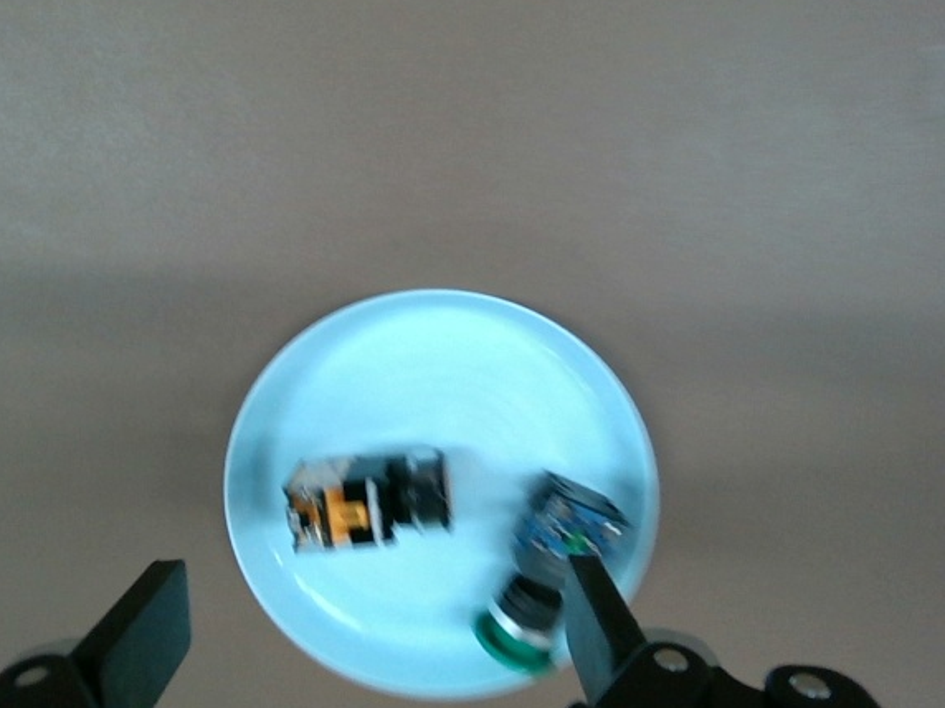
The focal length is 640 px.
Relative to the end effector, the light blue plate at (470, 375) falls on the right.
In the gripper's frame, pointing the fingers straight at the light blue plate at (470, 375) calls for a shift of 3.2 centimetres right and 3.1 centimetres up.
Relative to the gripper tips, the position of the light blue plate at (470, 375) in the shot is higher.
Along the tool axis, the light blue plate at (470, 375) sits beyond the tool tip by 12.4 centimetres.
